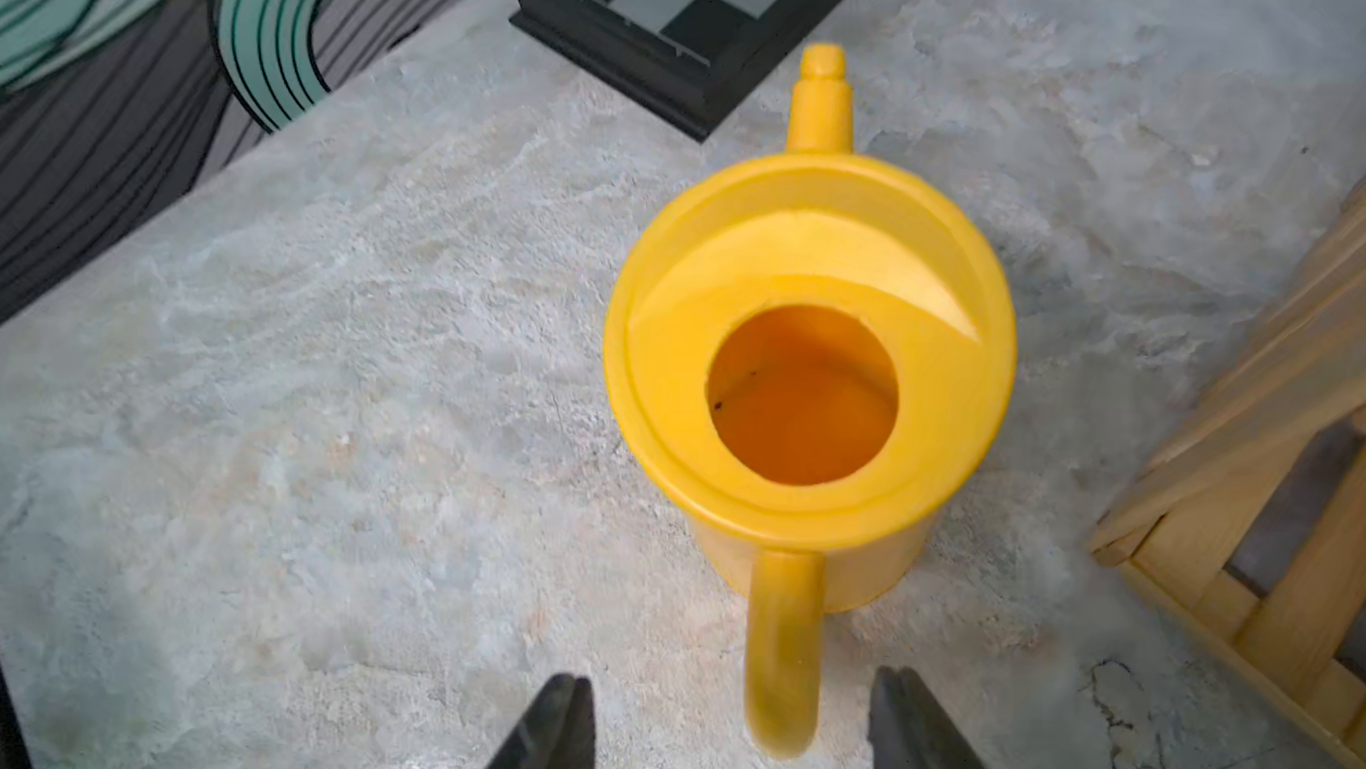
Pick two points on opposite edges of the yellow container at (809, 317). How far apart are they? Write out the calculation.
Real span ≈ 9.1 cm
Edges: (615, 286), (955, 491)
Span in pixels = sqrt((955 - 615)^2 + (491 - 286)^2) = 397 px
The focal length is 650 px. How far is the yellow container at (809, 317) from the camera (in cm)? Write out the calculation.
Depth = focal length * real span / span in pixels = 650 * 9.1 / 397 = 14.9 cm
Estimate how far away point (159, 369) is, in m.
0.307
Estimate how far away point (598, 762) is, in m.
0.218
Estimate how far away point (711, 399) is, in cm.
15.9
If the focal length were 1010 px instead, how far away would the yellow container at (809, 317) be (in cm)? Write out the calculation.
Depth = focal length * real span / span in pixels = 1010 * 9.1 / 397 = 23.2 cm
